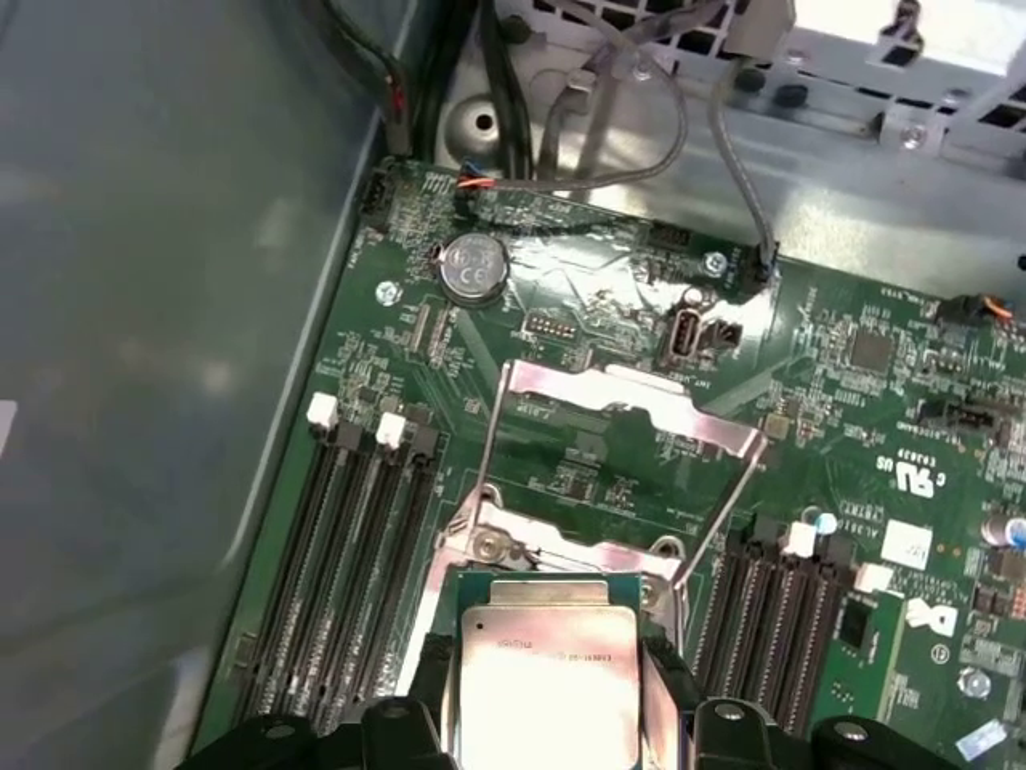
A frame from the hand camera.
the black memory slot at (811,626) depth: 177 mm
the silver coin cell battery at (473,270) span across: 21 mm
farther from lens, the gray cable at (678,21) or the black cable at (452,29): the black cable
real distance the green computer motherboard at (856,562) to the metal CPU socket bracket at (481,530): 110 mm
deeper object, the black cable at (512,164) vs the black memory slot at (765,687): the black cable
